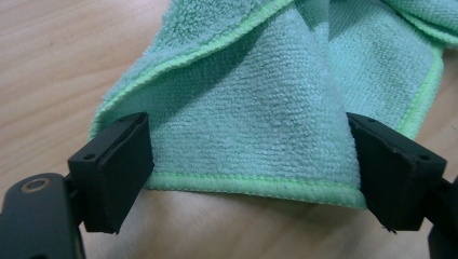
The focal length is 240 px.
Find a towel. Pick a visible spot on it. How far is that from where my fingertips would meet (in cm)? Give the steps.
Where the fingertips would meet: pixel (239, 119), depth ≈ 10.8 cm
Towel: pixel (252, 73), depth ≈ 8.5 cm
Ahead = object depth - fingertip depth = 8.5 - 10.8 = -2.3 cm
Right of the fingertips ≈ 0.4 cm
Down from the fingertips ≈ -1.6 cm
Total distance = √(ahead² + right² + down²) = √((-2.3)² + 0.4² + (-1.6)²) = 2.8 cm
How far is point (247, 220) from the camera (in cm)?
9.3
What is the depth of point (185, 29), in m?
0.085
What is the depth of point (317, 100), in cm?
7.8
